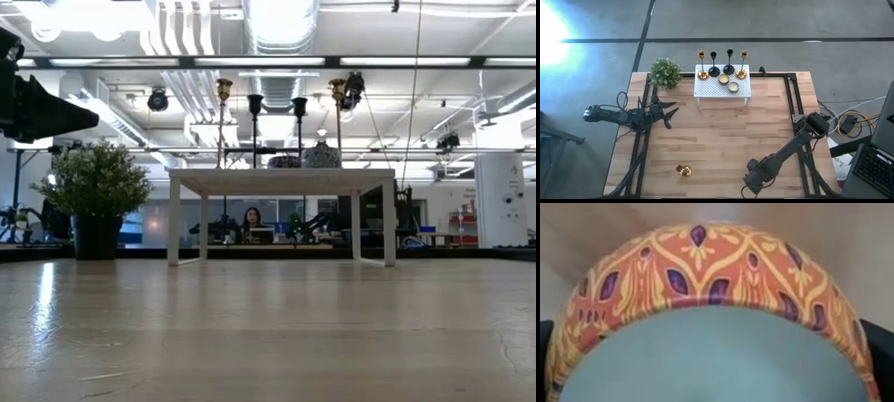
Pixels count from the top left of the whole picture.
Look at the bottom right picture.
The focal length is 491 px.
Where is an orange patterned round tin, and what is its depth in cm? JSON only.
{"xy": [710, 371], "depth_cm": 9.0}
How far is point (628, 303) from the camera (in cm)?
8.0
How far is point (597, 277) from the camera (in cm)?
9.1
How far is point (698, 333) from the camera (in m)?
0.087
